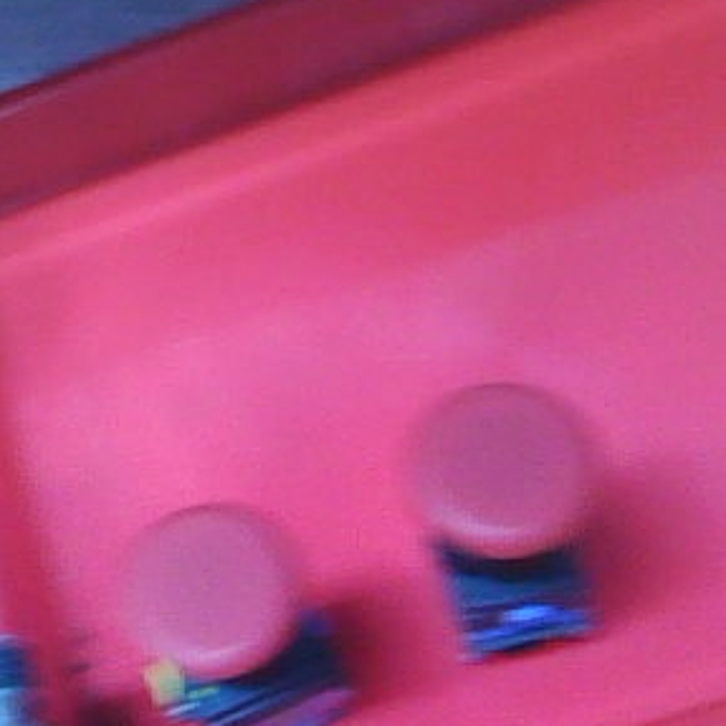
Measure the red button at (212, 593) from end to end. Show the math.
Physical size: about 3.6 cm
Endpoints: (212, 507), (212, 679)
Apparent size = 679 - 507 = 172 px
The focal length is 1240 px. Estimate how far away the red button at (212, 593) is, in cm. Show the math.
Depth = focal length * physical size / apparent size = 1240 * 3.6 / 172 = 26.0 cm
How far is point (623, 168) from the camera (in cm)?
36.1
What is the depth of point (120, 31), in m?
0.338
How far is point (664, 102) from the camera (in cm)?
36.7
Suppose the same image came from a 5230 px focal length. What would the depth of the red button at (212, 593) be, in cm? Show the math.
Depth = focal length * physical size / apparent size = 5230 * 3.6 / 172 = 109.5 cm
